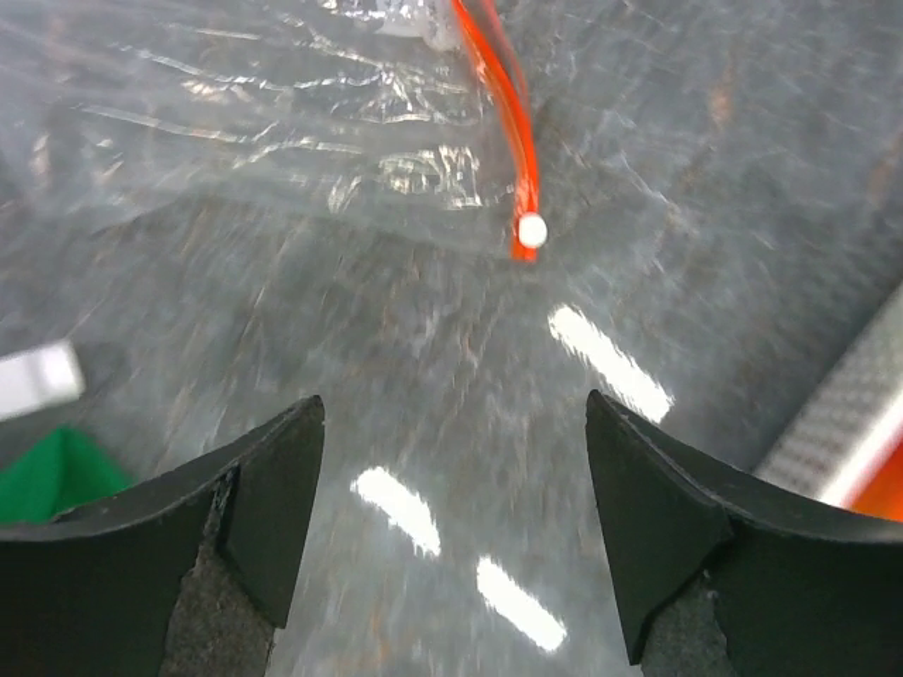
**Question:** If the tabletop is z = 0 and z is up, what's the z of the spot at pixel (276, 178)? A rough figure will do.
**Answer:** 0 inches

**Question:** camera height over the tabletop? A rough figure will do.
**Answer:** 12 inches

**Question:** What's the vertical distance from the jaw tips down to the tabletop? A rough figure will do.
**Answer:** 6 inches

